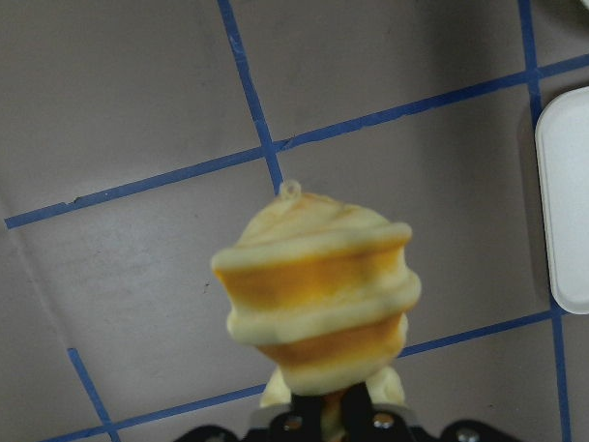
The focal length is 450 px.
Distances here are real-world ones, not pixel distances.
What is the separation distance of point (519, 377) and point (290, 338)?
456 mm

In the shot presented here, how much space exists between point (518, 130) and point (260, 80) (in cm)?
23.4

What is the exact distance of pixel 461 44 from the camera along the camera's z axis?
15.04 inches

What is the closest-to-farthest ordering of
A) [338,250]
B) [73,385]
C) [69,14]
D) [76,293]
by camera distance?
1. [338,250]
2. [69,14]
3. [76,293]
4. [73,385]

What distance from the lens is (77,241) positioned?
1.368 ft

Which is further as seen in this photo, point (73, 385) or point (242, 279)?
point (73, 385)

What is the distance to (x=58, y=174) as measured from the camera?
398mm

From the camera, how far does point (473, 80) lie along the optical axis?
1.284ft

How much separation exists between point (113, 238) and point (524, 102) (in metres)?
0.391

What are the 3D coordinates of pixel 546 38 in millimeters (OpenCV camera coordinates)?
(215, -156, 384)

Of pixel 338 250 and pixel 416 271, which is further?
pixel 416 271

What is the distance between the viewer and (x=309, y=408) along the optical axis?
0.123m

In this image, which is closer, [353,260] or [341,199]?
[353,260]

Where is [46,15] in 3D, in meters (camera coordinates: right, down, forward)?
(-0.200, -0.165, 0.361)

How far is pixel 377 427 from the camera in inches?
4.34

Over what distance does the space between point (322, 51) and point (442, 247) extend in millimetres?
213

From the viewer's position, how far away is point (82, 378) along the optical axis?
1.512 feet

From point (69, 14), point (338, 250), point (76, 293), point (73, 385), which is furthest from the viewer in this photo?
point (73, 385)

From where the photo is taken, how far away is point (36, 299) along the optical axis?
1.418 ft

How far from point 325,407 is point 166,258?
324 millimetres

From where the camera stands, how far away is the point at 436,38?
0.380 m

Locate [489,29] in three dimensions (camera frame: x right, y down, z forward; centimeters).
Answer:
(16.4, -16.1, 37.9)

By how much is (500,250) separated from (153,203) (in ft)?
1.095
